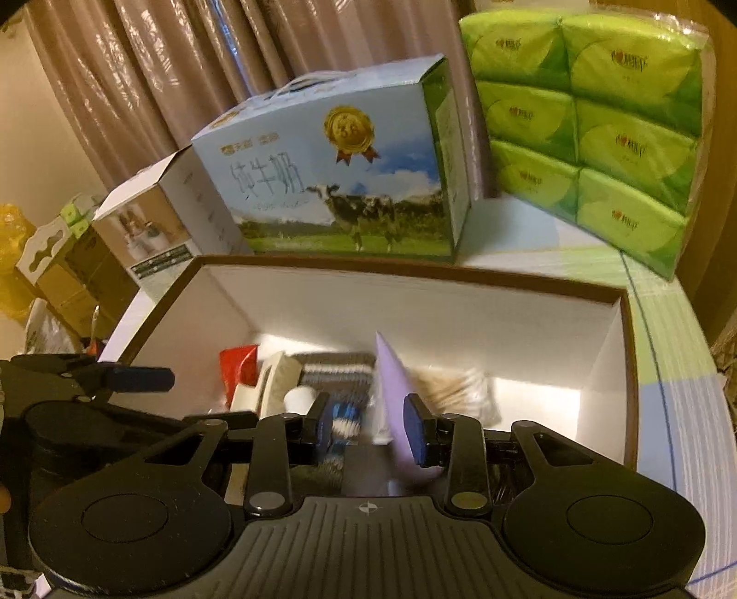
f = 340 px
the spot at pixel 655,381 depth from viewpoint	8.3 inches.
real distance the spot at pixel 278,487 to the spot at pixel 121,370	7.5 inches.
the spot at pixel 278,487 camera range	2.4 inches.
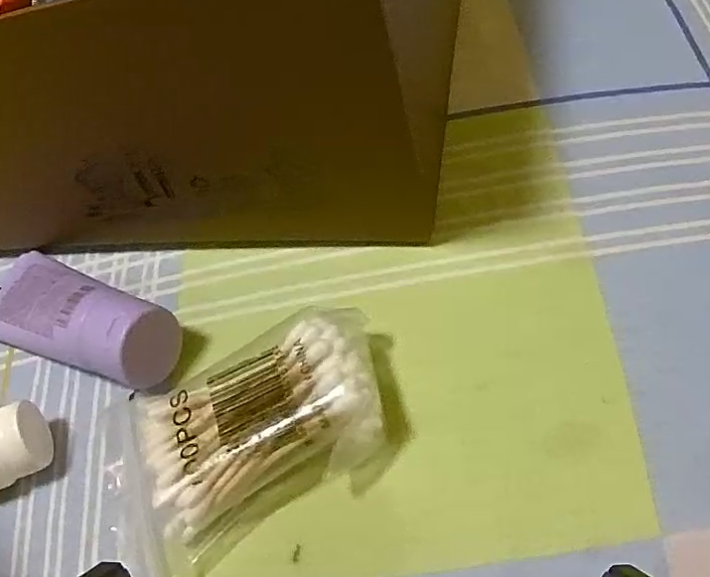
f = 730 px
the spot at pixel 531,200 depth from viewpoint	10.2 inches.
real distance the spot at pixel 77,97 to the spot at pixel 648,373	7.7 inches.
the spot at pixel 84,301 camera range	9.5 inches.
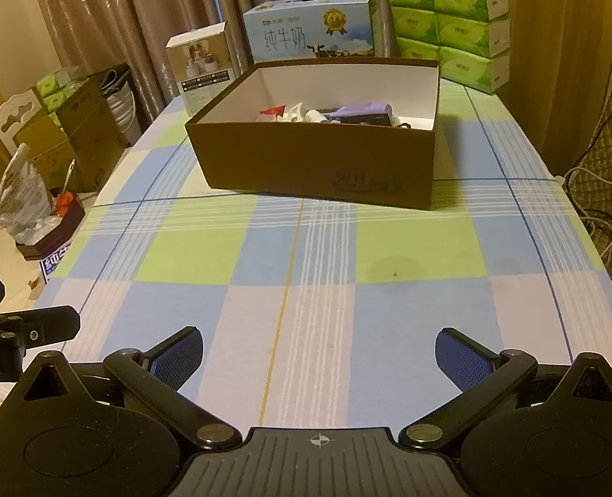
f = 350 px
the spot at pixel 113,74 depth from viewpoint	53.9 inches.
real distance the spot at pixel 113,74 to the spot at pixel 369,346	66.8 inches.
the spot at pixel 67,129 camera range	41.2 inches.
